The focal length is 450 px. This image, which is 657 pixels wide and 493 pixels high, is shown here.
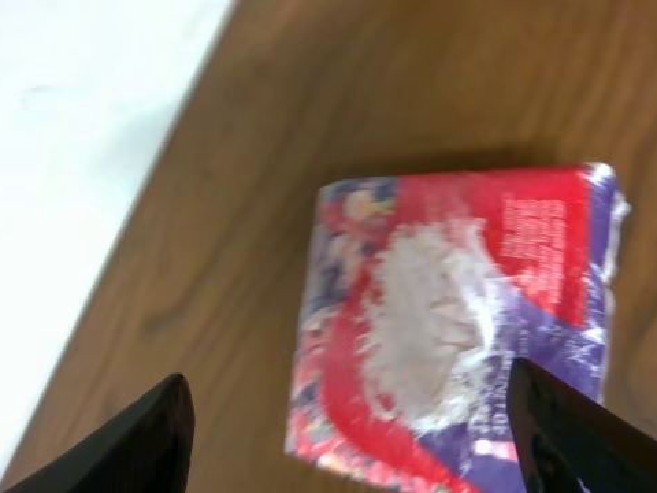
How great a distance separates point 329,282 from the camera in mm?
199

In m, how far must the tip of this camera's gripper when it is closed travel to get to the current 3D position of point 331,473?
0.167

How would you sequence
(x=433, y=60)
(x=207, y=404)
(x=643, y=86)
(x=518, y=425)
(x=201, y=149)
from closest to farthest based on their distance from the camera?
(x=518, y=425) < (x=643, y=86) < (x=433, y=60) < (x=207, y=404) < (x=201, y=149)

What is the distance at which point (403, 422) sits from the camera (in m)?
0.158

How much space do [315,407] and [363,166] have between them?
145 mm

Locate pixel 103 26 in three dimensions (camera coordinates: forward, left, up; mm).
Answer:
(277, 140, 137)

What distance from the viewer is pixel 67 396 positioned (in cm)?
34.0

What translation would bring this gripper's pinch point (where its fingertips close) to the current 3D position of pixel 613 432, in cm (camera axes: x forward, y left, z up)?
(-3.0, -4.1, 0.7)

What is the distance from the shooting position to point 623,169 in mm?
204

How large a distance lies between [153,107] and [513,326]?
0.288 metres

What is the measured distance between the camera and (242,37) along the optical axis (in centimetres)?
33.4

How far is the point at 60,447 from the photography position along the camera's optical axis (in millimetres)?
332

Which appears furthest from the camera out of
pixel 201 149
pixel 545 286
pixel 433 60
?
pixel 201 149

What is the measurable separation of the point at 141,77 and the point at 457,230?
0.828ft

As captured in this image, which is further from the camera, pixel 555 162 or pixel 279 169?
pixel 279 169

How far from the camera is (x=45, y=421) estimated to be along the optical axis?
345mm

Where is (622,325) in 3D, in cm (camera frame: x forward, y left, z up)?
(19.2, -13.0, -3.5)

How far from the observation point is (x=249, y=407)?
0.268 meters

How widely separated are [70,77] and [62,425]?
250mm

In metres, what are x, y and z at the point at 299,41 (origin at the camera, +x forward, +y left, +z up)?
(0.309, 0.020, 0.143)

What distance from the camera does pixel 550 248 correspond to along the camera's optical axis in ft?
0.509

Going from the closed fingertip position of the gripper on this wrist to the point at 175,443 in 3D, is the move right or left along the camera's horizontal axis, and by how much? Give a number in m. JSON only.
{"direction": "left", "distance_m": 0.033}

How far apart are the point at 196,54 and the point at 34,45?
4.38 inches

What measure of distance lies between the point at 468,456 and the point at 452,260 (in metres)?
0.068

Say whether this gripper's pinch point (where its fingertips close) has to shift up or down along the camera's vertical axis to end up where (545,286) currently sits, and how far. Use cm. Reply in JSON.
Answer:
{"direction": "up", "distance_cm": 2.0}

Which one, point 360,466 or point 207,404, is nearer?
point 360,466

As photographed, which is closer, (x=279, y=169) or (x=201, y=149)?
(x=279, y=169)
